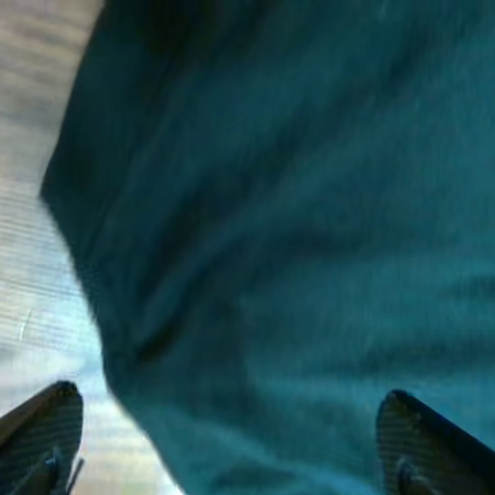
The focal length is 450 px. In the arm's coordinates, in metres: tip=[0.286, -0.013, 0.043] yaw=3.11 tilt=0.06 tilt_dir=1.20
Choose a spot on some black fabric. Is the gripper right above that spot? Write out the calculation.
Black fabric: at (358, 180)
Spot straight below the gripper: (233, 271)
Offset right in the image ≈ 0.035 m
Offset up in the image ≈ 0.032 m
Image right, in the arm's axes = (cos(yaw), sin(yaw)) = (cos(3.11), sin(3.11)) = (-1.000, 0.032)
Image up, in the arm's axes = (-sin(yaw), cos(yaw)) = (-0.032, -1.000)
Move = offset right × image right + offset up × image up = 0.035 × (-1.000, 0.032) + 0.032 × (-0.032, -1.000) = (-0.036, -0.031) m
New position = tip + move = (0.286, -0.013) + (-0.036, -0.031) = (0.250, -0.044) m
Length of the move = √((-0.036)² + (-0.031)²) = 0.048 m
Lined up (within 0.02 m)? 0.048 ≥ 0.02, so no
